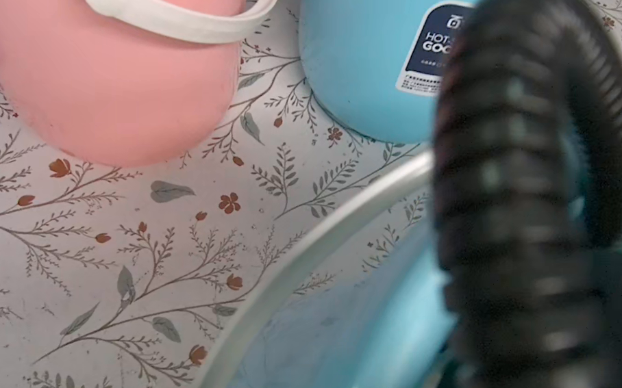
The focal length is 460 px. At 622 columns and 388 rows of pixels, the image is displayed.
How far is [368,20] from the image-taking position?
30.2cm

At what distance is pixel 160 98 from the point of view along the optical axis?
0.286 meters

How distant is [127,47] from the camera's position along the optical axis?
9.57 inches

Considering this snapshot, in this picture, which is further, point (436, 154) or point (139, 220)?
point (139, 220)

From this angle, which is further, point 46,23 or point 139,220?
point 139,220

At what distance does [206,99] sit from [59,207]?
0.418 ft

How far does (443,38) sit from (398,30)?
2.7cm

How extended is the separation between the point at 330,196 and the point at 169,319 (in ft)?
0.489

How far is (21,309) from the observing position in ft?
0.927

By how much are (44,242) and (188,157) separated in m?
0.117

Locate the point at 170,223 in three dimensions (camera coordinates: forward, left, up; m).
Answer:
(0.330, 0.101, -0.021)

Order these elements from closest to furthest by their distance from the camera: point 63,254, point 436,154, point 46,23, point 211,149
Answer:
1. point 436,154
2. point 46,23
3. point 63,254
4. point 211,149

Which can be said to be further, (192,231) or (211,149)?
(211,149)

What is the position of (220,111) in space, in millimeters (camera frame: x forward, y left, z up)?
(357, 68, 55)

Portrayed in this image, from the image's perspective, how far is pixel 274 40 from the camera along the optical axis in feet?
1.444

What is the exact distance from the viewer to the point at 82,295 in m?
0.293

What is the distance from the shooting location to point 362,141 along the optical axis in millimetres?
396

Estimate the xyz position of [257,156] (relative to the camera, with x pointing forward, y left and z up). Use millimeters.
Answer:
(372, 43, 26)

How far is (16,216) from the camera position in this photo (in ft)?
1.033

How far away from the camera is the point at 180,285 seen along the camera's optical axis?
1.007 feet

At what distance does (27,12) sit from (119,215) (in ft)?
0.473

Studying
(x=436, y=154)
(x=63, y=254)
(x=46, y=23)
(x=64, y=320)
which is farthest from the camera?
(x=63, y=254)

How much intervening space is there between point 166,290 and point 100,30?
6.00 inches
